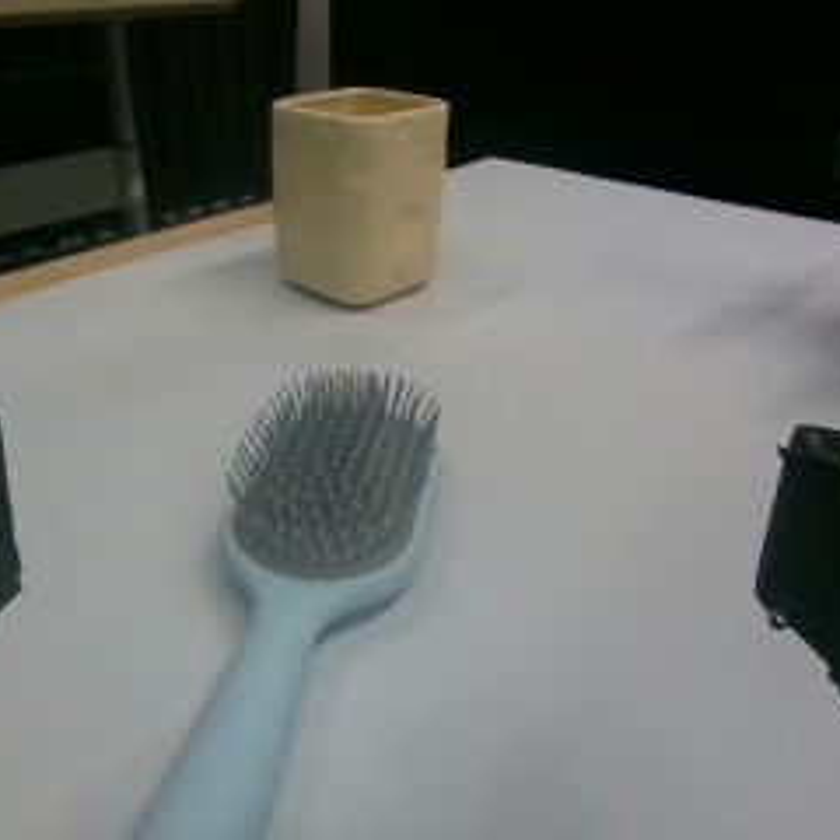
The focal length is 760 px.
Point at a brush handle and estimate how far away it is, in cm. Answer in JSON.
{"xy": [215, 799], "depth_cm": 16.8}
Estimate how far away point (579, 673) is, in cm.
22.8
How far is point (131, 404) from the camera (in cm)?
36.7
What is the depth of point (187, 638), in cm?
24.1
